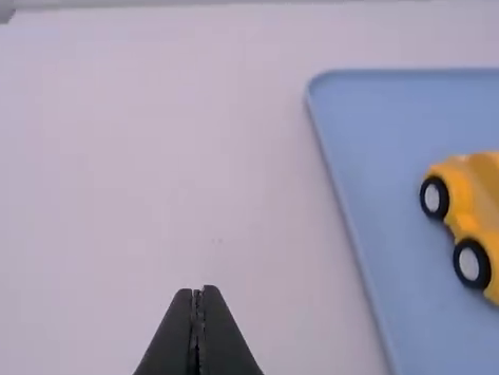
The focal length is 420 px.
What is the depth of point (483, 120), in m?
0.34
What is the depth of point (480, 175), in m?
0.24
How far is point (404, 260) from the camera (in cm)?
25.2
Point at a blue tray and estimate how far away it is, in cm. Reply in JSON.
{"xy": [459, 350], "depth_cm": 21.5}
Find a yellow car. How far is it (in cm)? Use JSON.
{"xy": [480, 193], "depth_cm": 24.2}
